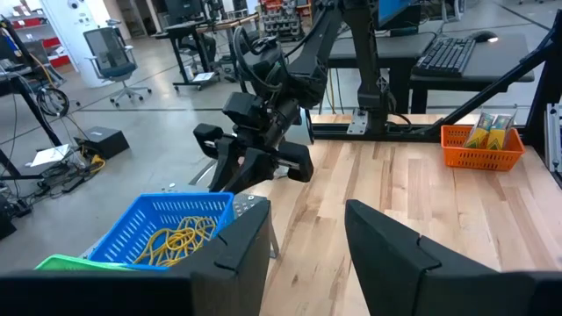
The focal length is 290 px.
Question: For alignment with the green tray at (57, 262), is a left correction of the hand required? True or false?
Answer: True.

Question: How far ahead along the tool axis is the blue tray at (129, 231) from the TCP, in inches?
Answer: About 9.5in along the axis.

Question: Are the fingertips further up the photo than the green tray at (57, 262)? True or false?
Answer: True.

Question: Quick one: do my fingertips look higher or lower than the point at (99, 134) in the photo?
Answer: In the photo, the fingertips appear lower than the point at (99, 134).

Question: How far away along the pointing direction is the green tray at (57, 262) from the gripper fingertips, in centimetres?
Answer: Around 17.1cm to go.

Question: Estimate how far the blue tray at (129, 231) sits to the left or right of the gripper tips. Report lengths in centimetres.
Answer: It's 22.8cm to the left.

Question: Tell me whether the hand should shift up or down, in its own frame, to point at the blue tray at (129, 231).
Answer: Go down.

